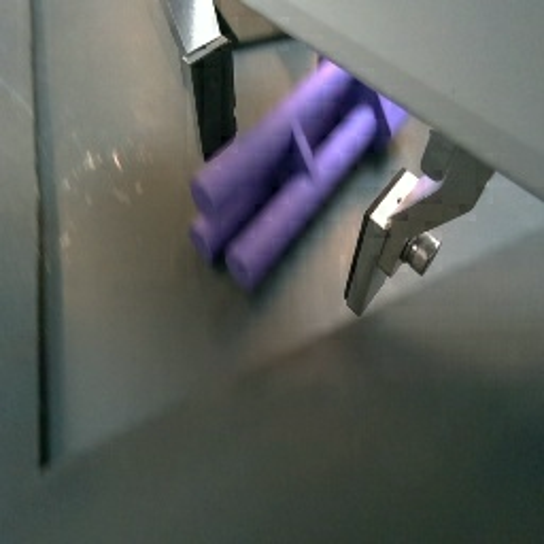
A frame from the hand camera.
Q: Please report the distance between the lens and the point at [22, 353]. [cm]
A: About 12.1 cm
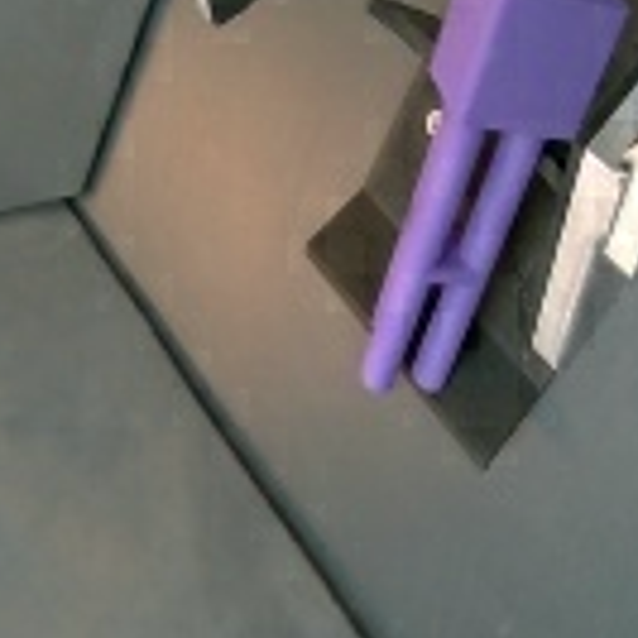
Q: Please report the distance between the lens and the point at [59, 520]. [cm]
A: About 44.5 cm
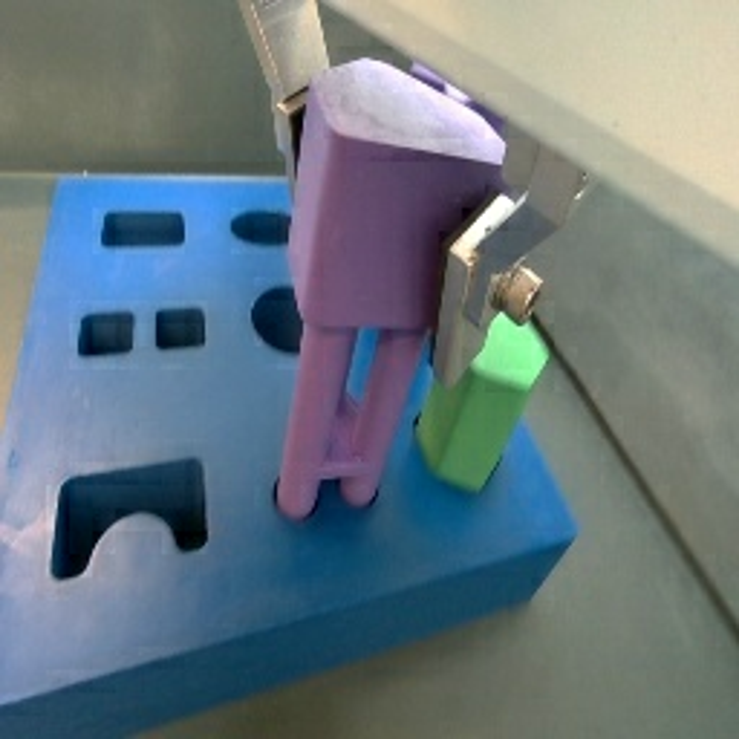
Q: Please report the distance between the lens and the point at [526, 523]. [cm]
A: About 19.9 cm
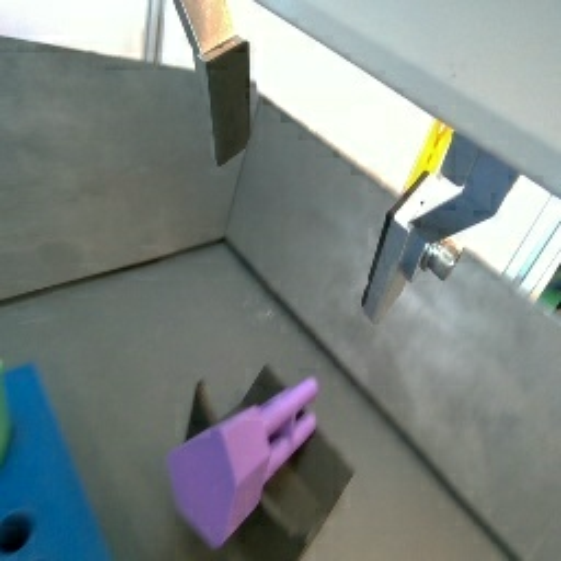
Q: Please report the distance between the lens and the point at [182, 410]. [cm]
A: About 34.4 cm
